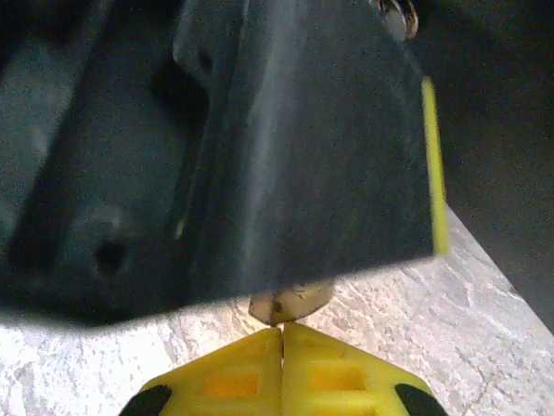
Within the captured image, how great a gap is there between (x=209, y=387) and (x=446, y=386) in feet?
0.23

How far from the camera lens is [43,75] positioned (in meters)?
0.03

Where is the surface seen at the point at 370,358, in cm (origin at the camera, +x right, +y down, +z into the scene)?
(1.9, 3.1, 7.3)

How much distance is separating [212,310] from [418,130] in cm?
9.5

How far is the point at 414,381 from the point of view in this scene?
6.5 cm

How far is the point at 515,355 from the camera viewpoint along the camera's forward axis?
0.331 ft

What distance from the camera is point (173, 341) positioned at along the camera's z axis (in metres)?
0.13

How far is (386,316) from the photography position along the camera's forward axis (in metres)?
0.11

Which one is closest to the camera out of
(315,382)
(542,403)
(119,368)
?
(315,382)

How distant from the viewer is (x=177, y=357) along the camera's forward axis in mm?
125

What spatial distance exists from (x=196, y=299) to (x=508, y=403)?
0.10 m

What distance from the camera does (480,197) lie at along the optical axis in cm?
10.6

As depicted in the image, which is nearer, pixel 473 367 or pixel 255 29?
pixel 255 29

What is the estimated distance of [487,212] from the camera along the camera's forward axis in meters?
0.10

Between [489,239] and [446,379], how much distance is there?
0.04m

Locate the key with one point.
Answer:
(288, 304)

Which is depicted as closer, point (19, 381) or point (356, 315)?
point (356, 315)

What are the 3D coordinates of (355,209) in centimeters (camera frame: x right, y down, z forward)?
(1.0, 0.0, 4.7)
